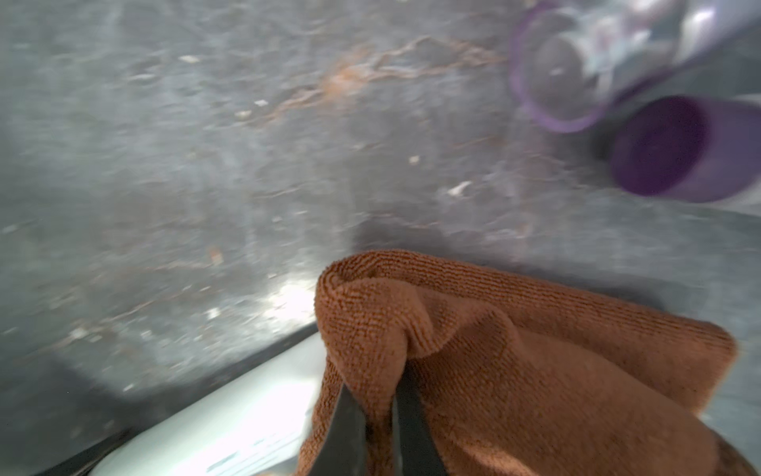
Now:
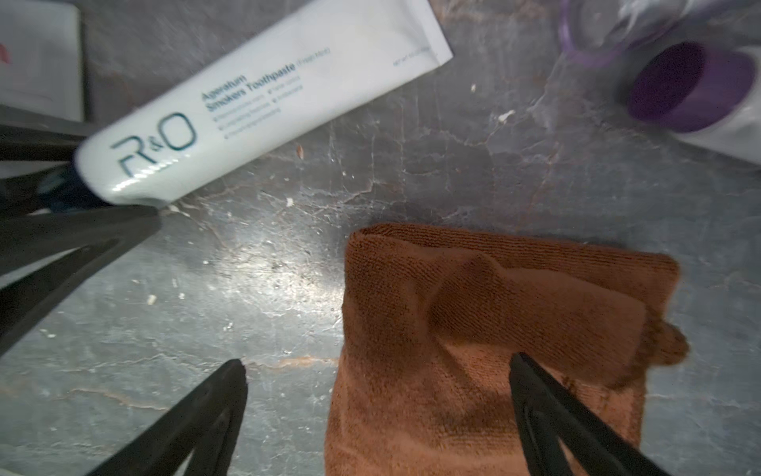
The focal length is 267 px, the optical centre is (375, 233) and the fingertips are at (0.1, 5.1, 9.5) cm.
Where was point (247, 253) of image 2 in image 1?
[175, 372]
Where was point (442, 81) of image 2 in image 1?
[375, 155]
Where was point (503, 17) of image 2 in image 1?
[441, 70]
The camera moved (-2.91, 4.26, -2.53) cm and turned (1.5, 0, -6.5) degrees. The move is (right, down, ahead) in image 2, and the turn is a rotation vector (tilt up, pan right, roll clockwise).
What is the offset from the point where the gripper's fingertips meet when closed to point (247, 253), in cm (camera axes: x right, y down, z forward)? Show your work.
In image 1: (175, 372)
Lens distortion: small
Corrected for the turn = (175, 372) rotated by (-1.5, 0, 6.5) degrees = (157, 357)
Shift in y = 357 - 253 = 104 px
Pixels from centre = 357 - 233 = 124 px
Depth = (focal length * move down - pixels from centre * move ahead) / shift = (267 * 4.26 - 124 * (-2.53)) / 104 = (1137.42 - (-313.72)) / 104 = 1451.14 / 104 = 14.0 cm
Right of the camera = (x - centre x) * depth / focal length = (247 - 375) * 14.0 / 267 = -6.7 cm
Down from the camera = (y - centre y) * depth / focal length = (253 - 233) * 14.0 / 267 = 1.0 cm
From the fingertips = (right, down, depth) - fingertips = (-6.7, 1.0, 14.0) - (0.1, 5.1, 9.5) = (-6.8, -4.1, 4.5) cm
Between the fingers? no
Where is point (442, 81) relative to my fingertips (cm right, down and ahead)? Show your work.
In image 1: (375, 155)
Lens distortion: small
Corrected for the turn = (375, 155) rotated by (-1.5, 0, 6.5) degrees = (383, 163)
Shift in y = 163 - 81 = 82 px
Pixels from centre = 163 - 233 = -70 px
Depth = (focal length * move down - pixels from centre * move ahead) / shift = (267 * 4.26 - (-70) * (-2.53)) / 82 = (1137.42 - 177.1) / 82 = 960.32 / 82 = 11.7 cm
Right of the camera ~ 3.0 cm
Down from the camera ~ -6.2 cm
From the fingertips = (right, down, depth) - fingertips = (3.0, -6.2, 11.7) - (0.1, 5.1, 9.5) = (2.9, -11.3, 2.2) cm
Between the fingers? no
